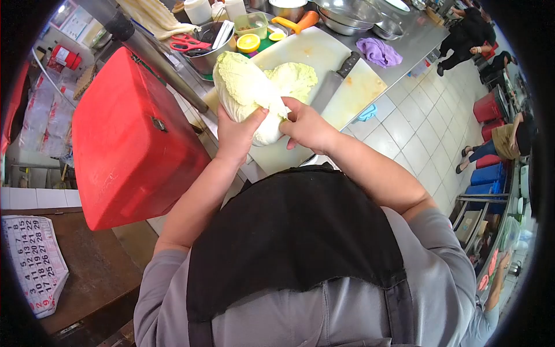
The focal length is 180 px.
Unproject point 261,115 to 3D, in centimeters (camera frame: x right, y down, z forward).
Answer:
(-1.6, -10.7, 29.4)

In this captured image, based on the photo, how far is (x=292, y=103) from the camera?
1.066ft

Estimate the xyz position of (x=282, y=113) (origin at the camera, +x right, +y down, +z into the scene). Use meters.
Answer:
(0.022, -0.119, 0.313)

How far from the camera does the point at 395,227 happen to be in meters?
0.164

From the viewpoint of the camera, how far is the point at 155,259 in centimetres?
21.6

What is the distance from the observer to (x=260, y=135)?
326mm

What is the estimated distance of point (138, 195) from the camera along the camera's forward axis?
45.4 cm

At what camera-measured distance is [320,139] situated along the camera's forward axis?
28.4cm

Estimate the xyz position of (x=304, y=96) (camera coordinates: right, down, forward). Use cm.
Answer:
(9.1, -21.8, 43.9)

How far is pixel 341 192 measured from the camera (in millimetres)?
255

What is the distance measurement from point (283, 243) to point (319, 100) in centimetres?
39.8

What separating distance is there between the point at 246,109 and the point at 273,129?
0.063 metres

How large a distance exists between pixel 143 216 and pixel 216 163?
56.3 centimetres

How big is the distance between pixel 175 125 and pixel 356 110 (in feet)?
2.123

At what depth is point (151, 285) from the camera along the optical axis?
16.9 centimetres

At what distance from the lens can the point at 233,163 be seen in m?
0.314
